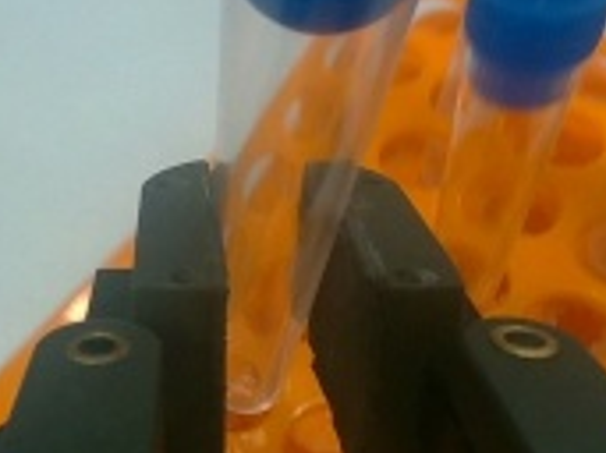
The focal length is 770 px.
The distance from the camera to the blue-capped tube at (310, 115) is 6.9 centimetres.
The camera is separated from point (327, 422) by 13.8 centimetres.
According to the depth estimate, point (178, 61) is 26.8 centimetres from the camera.
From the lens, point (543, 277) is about 15.7 centimetres away.
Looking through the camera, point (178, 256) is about 8.1 centimetres away.
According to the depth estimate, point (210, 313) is 7.7 centimetres from the camera.
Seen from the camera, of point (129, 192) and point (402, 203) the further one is point (129, 192).
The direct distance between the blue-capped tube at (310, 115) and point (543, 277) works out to 10.1 centimetres.
